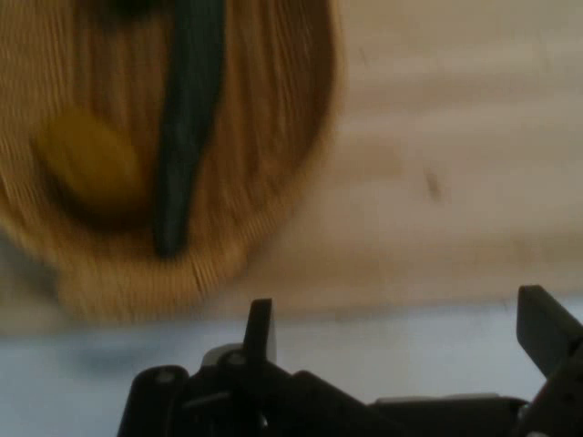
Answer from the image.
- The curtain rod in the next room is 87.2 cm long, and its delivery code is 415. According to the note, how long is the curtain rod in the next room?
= 87.2 cm
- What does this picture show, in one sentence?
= A blurry woven basket holding a long dark green item and a rounded yellow one sits on a light wooden surface, with a black gripper at the bottom of the view.
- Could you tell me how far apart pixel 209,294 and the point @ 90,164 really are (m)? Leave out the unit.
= 0.120
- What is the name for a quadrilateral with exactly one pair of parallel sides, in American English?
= A trapezoid
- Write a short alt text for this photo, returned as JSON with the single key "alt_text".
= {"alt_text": "Blurry view from above of a woven basket holding a long dark green item and a yellow one, with black gripper parts in front"}
